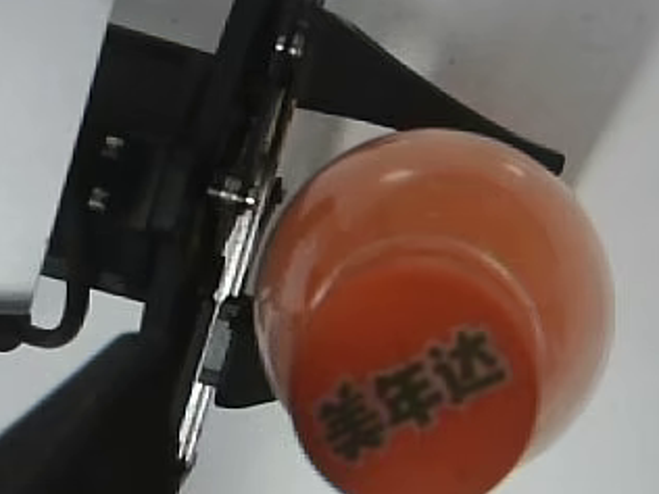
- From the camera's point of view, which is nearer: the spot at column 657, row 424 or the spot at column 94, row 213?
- the spot at column 94, row 213
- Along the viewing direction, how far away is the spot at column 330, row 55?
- 25.2 cm
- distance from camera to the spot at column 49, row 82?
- 18.4 cm
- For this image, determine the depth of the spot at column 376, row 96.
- 25.3 cm
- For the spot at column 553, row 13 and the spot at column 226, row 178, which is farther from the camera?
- the spot at column 553, row 13
